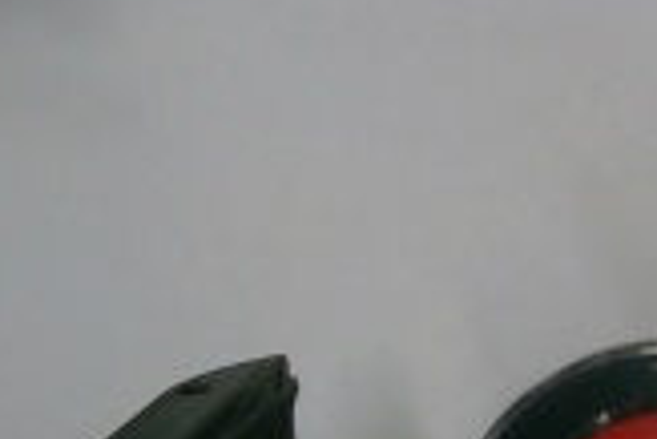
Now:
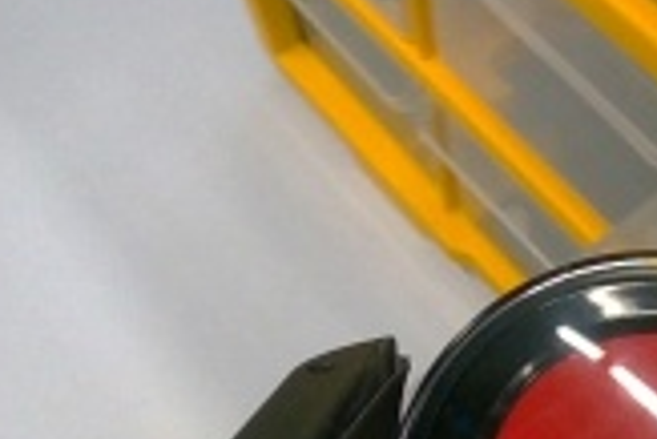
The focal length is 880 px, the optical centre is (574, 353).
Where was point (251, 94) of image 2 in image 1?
out of view
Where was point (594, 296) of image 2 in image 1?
moved
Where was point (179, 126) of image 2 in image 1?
out of view
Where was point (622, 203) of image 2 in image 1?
out of view
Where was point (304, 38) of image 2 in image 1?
out of view
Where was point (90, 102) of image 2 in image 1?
out of view
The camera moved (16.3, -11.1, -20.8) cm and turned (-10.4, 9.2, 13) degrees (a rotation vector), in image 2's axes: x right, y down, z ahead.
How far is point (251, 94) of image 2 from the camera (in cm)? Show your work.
Same point in image 1: out of view, so can't triangulate
Depth ≈ 43.3 cm
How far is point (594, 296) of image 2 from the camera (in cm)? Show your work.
Same point in image 1: it moved, so can't triangulate
Depth ≈ 9.0 cm
